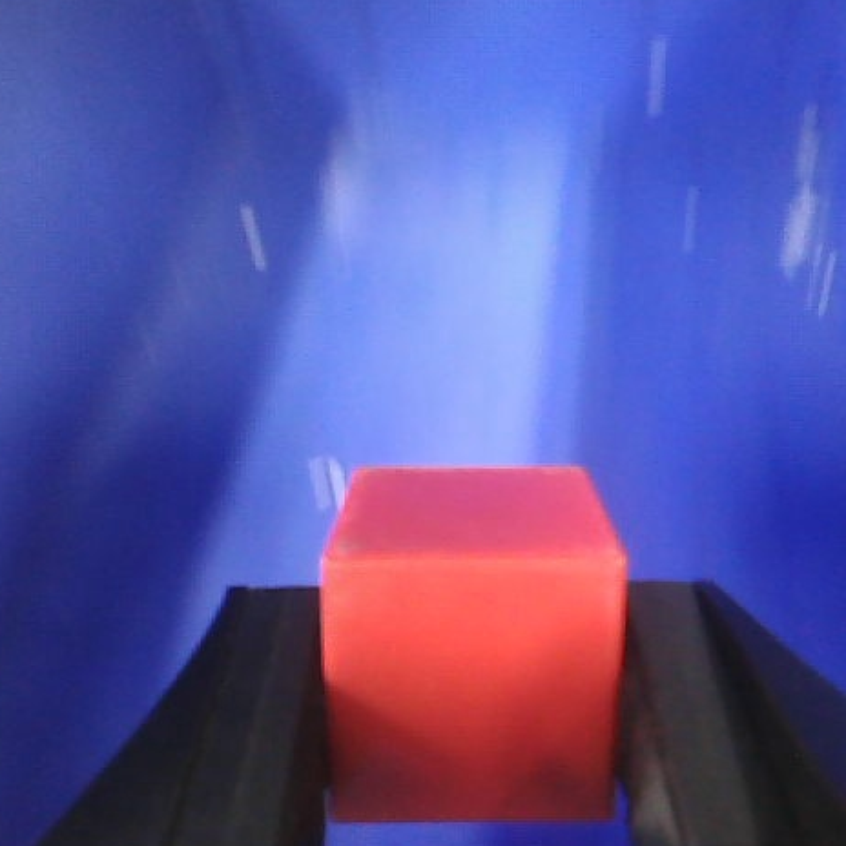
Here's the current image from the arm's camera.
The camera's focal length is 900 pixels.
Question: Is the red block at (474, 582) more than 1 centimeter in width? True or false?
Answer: true

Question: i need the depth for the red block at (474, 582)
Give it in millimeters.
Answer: 99

